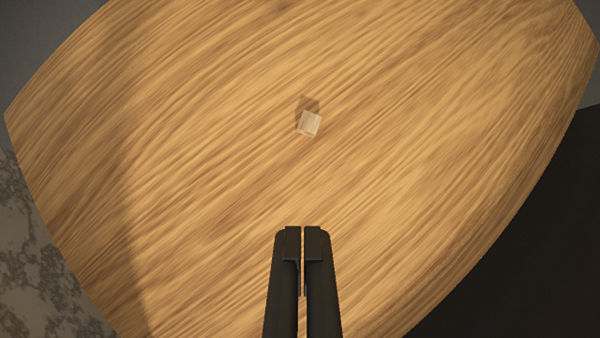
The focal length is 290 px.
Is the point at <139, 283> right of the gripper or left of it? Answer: left
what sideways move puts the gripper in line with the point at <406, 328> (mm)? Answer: 154 millimeters to the right
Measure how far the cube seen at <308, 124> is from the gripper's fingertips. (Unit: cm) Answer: ~23.4 centimeters
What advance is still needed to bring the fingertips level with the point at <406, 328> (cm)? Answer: ~13.8 centimeters
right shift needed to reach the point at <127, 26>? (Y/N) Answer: N
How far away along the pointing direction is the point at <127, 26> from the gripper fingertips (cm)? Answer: ~30.9 centimeters
